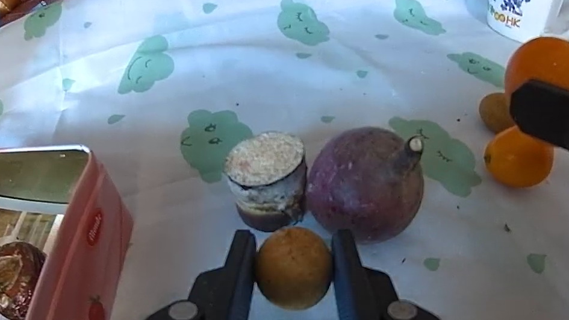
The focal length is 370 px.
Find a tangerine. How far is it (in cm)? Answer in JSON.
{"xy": [518, 158], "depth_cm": 16.4}
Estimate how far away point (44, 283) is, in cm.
9.8
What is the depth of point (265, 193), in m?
0.148
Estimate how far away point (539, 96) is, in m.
0.092
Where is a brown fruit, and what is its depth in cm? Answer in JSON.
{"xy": [294, 264], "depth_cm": 10.2}
